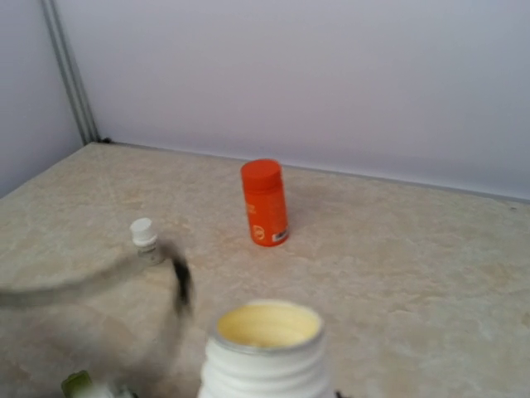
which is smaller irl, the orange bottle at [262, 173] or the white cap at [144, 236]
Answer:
white cap
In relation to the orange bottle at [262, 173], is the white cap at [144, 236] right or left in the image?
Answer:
left
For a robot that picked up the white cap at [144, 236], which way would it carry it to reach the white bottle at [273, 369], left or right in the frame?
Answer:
right
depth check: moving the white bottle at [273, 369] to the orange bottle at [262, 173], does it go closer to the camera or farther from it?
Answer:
farther
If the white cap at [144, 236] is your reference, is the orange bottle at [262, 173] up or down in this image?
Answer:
up
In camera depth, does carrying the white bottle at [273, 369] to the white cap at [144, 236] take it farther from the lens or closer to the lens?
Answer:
farther
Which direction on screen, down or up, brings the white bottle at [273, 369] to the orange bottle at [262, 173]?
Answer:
up
